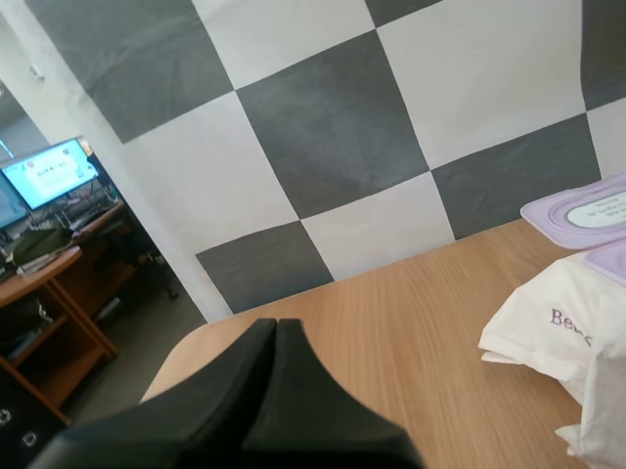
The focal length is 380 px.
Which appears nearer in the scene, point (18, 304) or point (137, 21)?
point (137, 21)

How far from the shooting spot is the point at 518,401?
0.750 ft

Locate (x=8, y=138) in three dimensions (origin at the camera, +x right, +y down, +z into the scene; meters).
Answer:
(-2.397, -0.736, 2.899)

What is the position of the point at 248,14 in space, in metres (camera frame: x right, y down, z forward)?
(-0.066, -0.204, 0.349)

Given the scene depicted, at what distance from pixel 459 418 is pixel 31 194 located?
9.710 ft

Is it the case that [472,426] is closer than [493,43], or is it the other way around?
[472,426]

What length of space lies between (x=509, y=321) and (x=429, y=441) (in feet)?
0.29

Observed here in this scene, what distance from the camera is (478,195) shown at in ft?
1.34

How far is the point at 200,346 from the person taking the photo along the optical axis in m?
0.46

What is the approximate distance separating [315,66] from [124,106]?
0.21 meters

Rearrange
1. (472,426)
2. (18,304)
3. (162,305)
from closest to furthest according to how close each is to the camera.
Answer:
1. (472,426)
2. (18,304)
3. (162,305)

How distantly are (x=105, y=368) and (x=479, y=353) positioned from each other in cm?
208.8

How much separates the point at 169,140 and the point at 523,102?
14.38 inches

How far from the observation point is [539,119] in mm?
369

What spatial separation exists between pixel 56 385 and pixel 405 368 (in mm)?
2121

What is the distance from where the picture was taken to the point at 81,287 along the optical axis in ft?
7.44

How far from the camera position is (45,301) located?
73.79 inches

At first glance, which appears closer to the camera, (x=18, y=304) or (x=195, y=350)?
(x=195, y=350)

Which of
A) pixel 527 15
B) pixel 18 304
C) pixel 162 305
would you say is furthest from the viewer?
pixel 162 305

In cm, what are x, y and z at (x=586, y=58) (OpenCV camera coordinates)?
(23.9, -15.8, 33.8)

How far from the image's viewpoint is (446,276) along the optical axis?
36.0 cm

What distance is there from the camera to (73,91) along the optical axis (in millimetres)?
403

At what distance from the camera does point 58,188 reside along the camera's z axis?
2.55 meters
